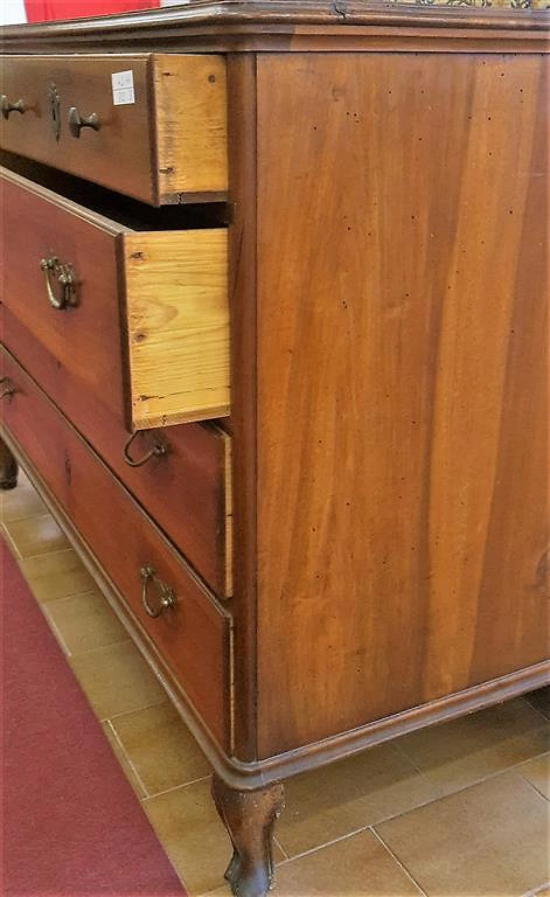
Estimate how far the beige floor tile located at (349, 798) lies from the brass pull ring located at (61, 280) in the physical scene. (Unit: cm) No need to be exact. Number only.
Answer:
82
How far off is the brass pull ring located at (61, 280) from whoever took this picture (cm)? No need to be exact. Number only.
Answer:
163
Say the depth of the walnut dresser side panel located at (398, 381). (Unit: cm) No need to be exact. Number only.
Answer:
156
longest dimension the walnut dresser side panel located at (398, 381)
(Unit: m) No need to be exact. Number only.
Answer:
0.74
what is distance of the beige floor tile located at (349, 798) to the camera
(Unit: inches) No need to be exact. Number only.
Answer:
75
